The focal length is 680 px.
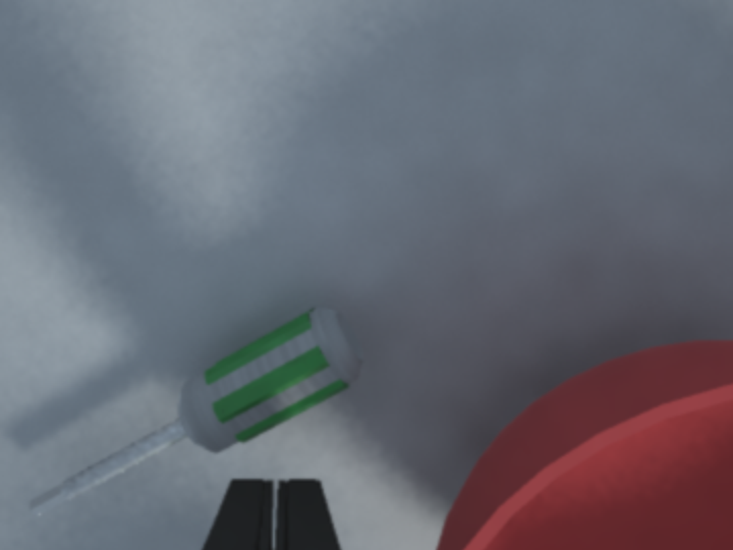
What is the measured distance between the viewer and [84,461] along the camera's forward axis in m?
0.172

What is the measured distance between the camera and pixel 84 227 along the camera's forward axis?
5.70 inches

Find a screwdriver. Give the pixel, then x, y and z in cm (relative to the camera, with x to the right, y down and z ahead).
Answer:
(241, 396), at (-2.7, 2.5, 14.6)

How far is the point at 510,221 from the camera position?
15.4 centimetres

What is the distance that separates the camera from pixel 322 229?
15.0 cm

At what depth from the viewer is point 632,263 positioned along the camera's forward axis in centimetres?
16.1

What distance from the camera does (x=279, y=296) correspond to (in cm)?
15.6

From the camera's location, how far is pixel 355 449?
0.177 m

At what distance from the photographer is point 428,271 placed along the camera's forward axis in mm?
157
